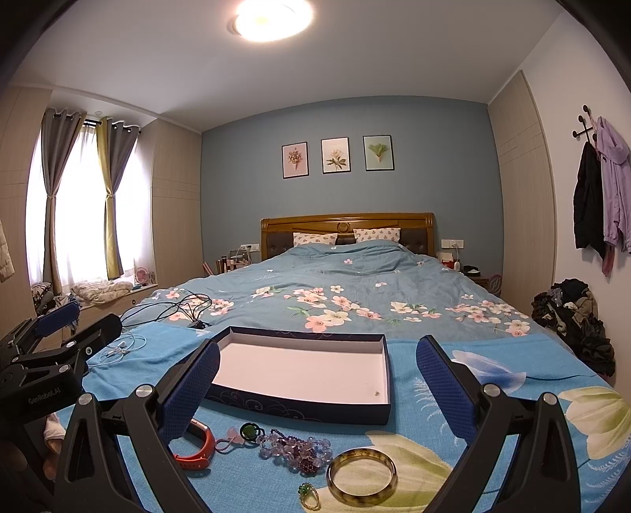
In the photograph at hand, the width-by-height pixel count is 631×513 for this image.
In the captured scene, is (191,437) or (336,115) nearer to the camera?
(191,437)

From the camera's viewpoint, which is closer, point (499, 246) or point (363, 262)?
point (363, 262)

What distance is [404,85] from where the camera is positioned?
180.0 centimetres

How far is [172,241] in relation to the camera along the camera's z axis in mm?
2400

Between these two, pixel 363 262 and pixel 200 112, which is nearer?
pixel 363 262

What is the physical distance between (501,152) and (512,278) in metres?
1.322

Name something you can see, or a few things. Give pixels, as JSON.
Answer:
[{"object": "yellow-brown bangle", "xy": [362, 478]}, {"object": "small green-stone ring", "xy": [308, 495]}]

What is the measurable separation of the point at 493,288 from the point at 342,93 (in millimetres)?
2643

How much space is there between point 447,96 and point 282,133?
1.933 m

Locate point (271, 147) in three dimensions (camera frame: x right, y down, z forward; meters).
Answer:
(-0.520, -1.439, 2.472)

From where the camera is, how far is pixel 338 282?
3.822 feet

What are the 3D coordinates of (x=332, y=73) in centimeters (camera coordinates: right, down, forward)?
(14.2, -186.1, 169.3)

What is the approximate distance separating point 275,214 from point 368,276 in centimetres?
154.8

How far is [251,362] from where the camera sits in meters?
0.371

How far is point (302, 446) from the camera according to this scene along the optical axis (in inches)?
7.50

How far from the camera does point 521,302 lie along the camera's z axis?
1.653 meters

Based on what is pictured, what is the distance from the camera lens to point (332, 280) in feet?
3.915

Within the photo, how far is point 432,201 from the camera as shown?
216.1 cm
